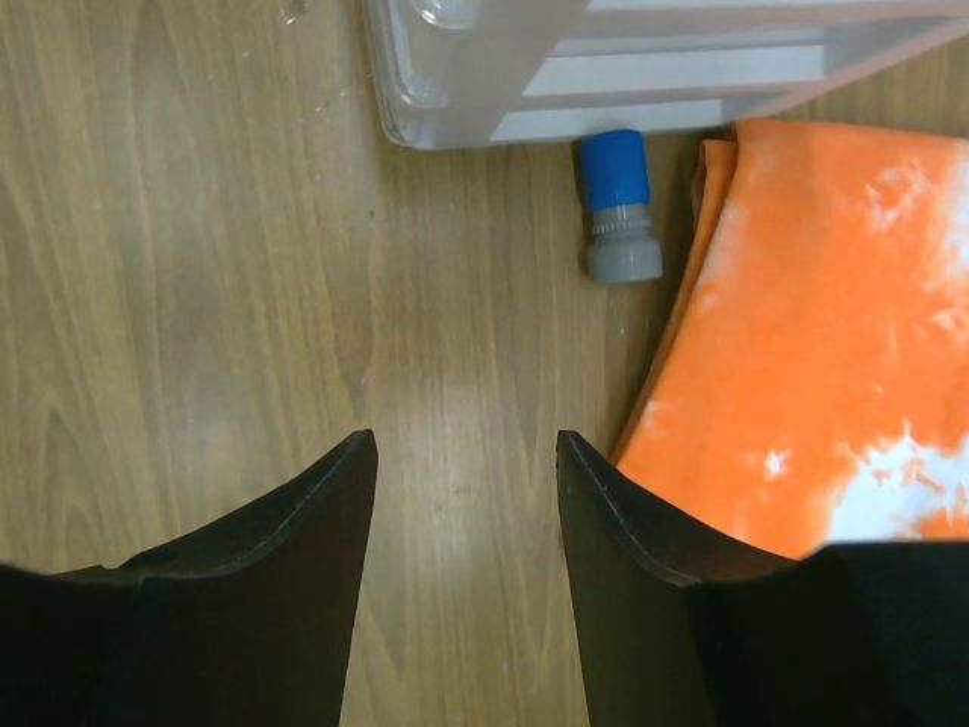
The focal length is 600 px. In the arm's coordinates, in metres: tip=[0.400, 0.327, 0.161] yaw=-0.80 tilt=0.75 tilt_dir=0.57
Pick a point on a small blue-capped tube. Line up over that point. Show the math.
Small blue-capped tube: pixel (624, 253)
Spot straight below the gripper: (422, 371)
Error right in the picture: about 0.083 m
Error up in the picture: about 0.053 m
Picture right, in the arm's axes = (cos(yaw), sin(yaw)) = (cos(-0.80), sin(-0.80)) = (0.697, -0.717)
Picture up, in the arm's axes = (-sin(yaw), cos(yaw)) = (0.717, 0.697)
Move = error right * picture right + error up * picture up = 0.083 * (0.697, -0.717) + 0.053 * (0.717, 0.697) = (0.096, -0.023) m
New position = tip + move = (0.400, 0.327) + (0.096, -0.023) = (0.496, 0.304) m
Length of the move = sqrt(0.096^2 + (-0.023)^2) = 0.099 m
Lined up to begin with (within 0.02 m)? 0.099 >= 0.02, so no
